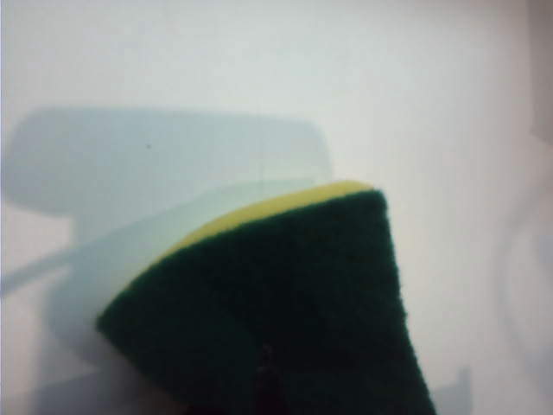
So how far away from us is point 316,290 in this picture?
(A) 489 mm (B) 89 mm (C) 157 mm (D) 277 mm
B
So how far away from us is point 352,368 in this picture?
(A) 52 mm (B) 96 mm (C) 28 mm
B
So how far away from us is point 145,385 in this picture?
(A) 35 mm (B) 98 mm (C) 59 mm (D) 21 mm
B
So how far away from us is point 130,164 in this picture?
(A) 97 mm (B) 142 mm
A
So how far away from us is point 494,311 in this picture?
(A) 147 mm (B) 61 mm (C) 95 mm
A
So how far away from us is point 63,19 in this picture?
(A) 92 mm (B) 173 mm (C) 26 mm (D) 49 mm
A
